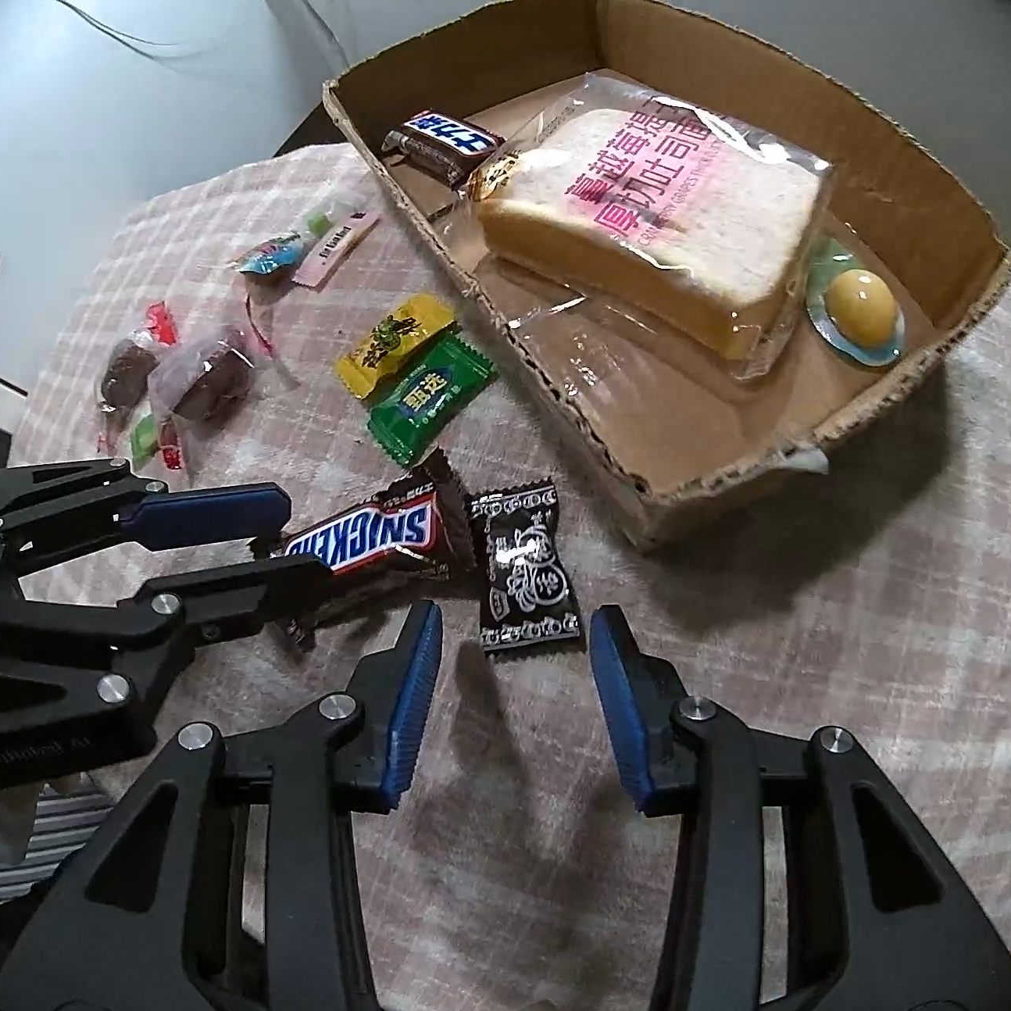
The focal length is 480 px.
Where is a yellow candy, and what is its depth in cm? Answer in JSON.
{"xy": [861, 305], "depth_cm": 12.0}
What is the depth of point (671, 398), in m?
0.144
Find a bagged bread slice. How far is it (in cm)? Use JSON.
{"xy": [666, 206], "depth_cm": 12.3}
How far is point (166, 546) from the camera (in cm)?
12.7
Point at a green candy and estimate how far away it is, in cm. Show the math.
Position in the image: (449, 372)
Opposite edges: (382, 447), (472, 349)
Size in pixels = √((472 - 382)² + (447 - 349)²) = 133 px
Actual size ≈ 4.7 cm
Distance = focal length · actual size / size in pixels = 480 · 4.7 / 133 = 17.0 cm
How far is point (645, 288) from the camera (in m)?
0.134
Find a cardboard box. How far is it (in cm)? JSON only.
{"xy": [670, 463], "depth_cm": 14.0}
